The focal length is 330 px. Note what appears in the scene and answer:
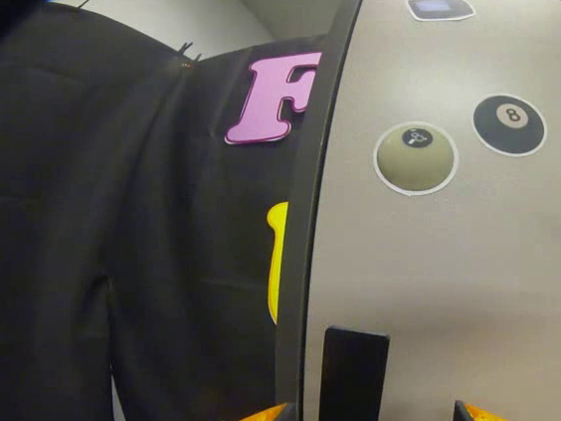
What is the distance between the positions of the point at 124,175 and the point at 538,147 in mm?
1152

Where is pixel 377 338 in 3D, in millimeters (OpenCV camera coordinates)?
(52, 82, 163)

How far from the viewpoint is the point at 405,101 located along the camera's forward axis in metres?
0.192

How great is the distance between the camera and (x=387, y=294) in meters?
0.170

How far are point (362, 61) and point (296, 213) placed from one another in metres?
0.137

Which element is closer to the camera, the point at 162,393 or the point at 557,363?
the point at 557,363

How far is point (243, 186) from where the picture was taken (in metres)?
0.804

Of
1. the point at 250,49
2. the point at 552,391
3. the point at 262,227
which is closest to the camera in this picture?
the point at 552,391

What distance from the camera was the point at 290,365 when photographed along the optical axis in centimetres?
18.0

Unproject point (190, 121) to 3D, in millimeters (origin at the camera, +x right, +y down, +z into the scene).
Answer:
(-306, -333, 1001)

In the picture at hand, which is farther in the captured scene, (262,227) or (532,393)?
(262,227)

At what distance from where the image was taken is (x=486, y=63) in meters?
0.173

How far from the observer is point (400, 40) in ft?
0.677

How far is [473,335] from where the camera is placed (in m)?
0.143

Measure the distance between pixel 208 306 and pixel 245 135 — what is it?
0.512 metres

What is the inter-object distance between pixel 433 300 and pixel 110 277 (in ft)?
3.423

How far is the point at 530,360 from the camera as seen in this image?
0.124 metres

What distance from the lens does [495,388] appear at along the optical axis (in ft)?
0.423

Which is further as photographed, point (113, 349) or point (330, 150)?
point (113, 349)

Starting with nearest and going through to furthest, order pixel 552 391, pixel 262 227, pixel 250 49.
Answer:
pixel 552 391, pixel 262 227, pixel 250 49

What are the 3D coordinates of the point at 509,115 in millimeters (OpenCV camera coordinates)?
(131, -77, 159)

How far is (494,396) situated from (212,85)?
3.794ft

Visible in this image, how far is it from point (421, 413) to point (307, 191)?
175 mm
